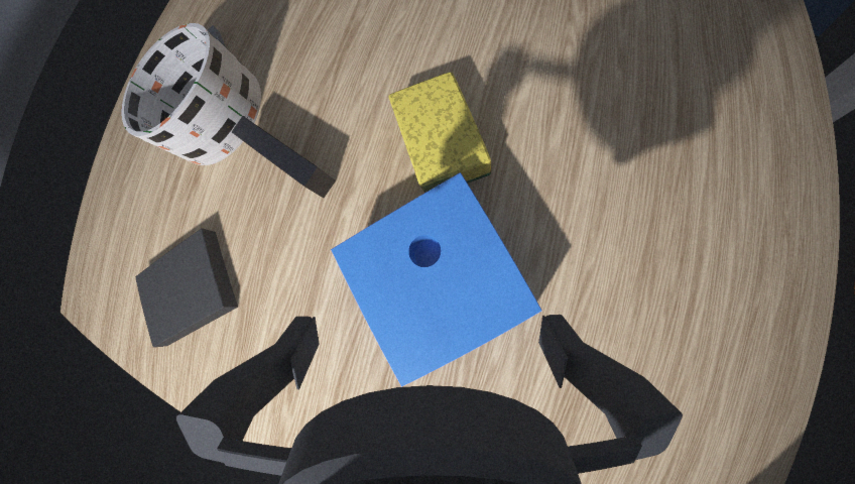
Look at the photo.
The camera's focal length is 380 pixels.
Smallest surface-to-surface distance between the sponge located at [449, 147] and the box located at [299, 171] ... 0.07m
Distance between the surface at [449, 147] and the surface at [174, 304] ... 0.31m
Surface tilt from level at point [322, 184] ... 90 deg
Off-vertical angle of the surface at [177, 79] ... 1 deg
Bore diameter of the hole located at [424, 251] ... 0.02m
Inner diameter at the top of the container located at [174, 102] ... 0.12m
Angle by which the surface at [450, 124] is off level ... 0 deg
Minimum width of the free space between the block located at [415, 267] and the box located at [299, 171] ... 0.06m
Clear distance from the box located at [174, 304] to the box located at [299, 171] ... 0.10m
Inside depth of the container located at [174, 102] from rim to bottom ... 0.10m
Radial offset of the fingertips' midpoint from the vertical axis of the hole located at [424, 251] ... 0.05m
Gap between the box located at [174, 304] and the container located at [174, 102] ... 0.08m
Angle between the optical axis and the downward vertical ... 13 deg
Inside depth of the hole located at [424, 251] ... 0.02m
